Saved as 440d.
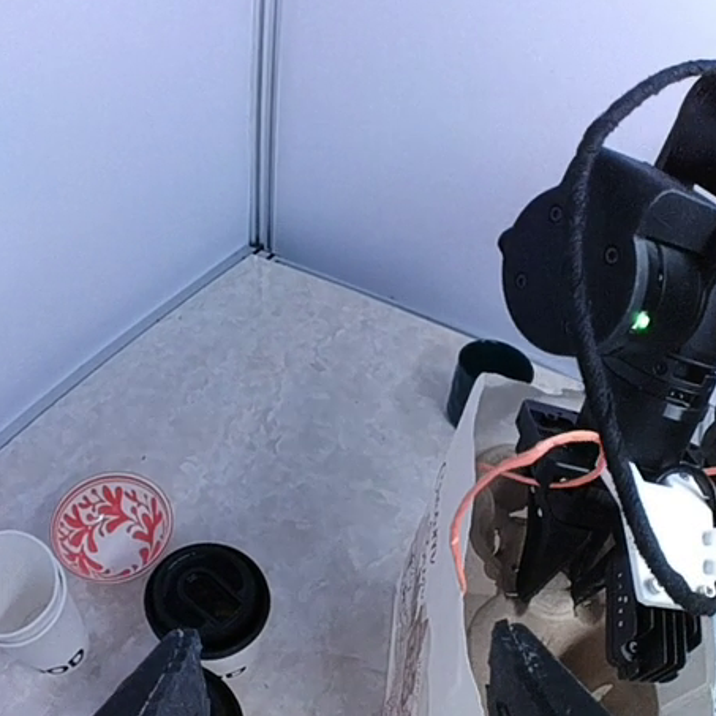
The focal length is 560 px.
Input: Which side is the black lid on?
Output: left
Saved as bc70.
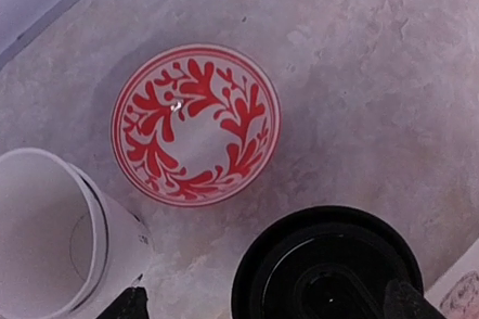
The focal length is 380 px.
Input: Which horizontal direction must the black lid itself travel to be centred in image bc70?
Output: left
